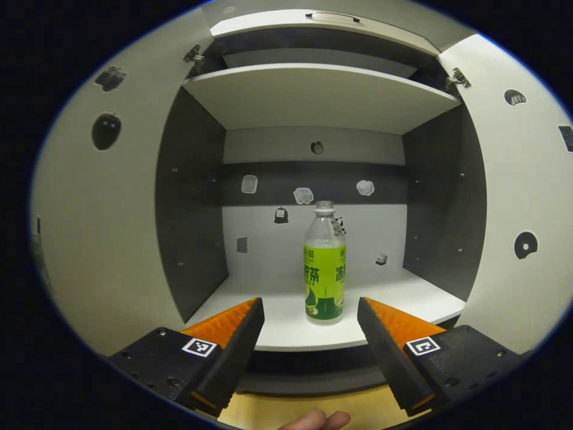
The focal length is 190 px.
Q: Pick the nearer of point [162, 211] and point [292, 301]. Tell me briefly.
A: Point [162, 211] is closer to the camera.
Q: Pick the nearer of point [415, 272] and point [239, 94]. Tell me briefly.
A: Point [239, 94] is closer to the camera.
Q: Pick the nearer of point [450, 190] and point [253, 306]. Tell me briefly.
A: Point [253, 306] is closer to the camera.
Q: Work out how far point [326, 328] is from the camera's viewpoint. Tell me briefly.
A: About 23.9 cm from the camera.
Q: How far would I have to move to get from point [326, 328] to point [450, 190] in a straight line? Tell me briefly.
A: Just about 36.1 cm.
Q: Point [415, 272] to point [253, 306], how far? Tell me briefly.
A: About 43.6 cm.
